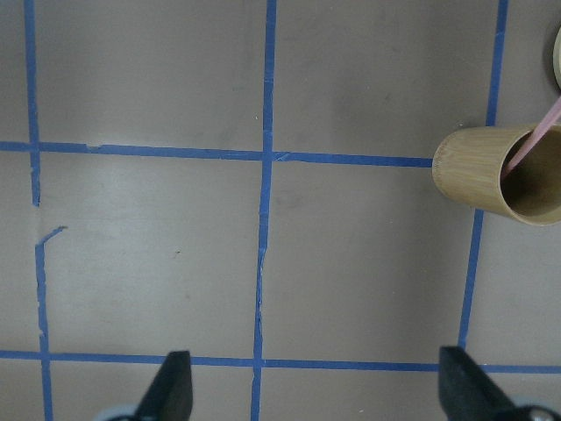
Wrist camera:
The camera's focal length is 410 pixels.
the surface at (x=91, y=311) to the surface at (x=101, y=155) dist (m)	0.177
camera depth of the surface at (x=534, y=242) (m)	0.458
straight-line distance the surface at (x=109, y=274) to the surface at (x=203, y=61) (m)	0.253
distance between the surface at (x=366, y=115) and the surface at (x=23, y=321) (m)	0.447
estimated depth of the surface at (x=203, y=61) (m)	0.416
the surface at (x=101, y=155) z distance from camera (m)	0.429
